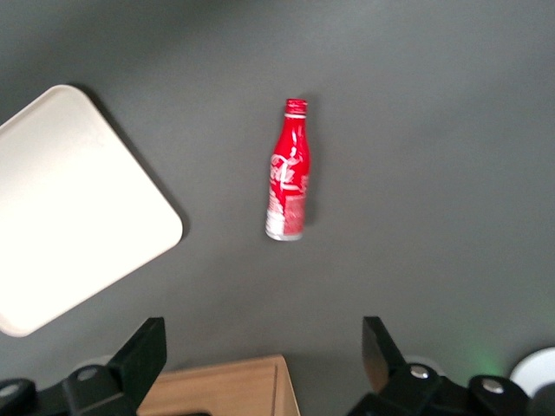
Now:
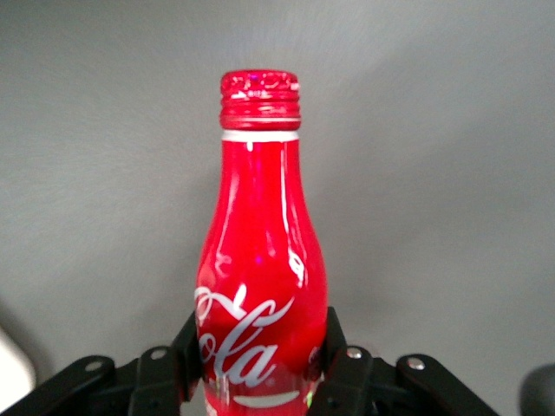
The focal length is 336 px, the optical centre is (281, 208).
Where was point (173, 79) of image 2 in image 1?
[248, 72]
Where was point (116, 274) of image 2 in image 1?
[220, 174]
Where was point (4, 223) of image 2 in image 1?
[168, 148]
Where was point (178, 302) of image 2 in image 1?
[251, 189]
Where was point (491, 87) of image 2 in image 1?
[422, 67]
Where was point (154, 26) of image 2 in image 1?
[239, 45]
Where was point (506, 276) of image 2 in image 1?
[435, 178]
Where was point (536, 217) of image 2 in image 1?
[452, 142]
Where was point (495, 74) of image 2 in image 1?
[424, 59]
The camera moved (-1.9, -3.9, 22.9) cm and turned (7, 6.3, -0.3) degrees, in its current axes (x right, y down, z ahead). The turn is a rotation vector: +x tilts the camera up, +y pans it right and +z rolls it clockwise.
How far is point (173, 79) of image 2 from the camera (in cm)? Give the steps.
Match in image 1: (248, 72)
Lens distortion: small
With the camera's turn undone = (248, 72) rotated by (-7, -6.3, 0.3) degrees = (213, 116)
Parallax in x = 213 - 173 = 40 px
Pixels from centre = 213 - 281 = -68 px
Depth = (focal length * move right - pixels from centre * move ahead) / parallax = (336 * (-1.9) - (-68) * 22.9) / 40 = (-638.4 - (-1557.2)) / 40 = 918.8 / 40 = 23.0 cm
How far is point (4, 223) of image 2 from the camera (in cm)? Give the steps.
Match in image 1: (168, 148)
Lens distortion: small
With the camera's turn undone = (168, 148) rotated by (-7, -6.3, 0.3) degrees = (127, 187)
Parallax in x = 127 - 4 = 123 px
Pixels from centre = 127 - 281 = -154 px
Depth = (focal length * move right - pixels from centre * move ahead) / parallax = (336 * (-1.9) - (-154) * 22.9) / 123 = (-638.4 - (-3526.6)) / 123 = 2888.2 / 123 = 23.5 cm
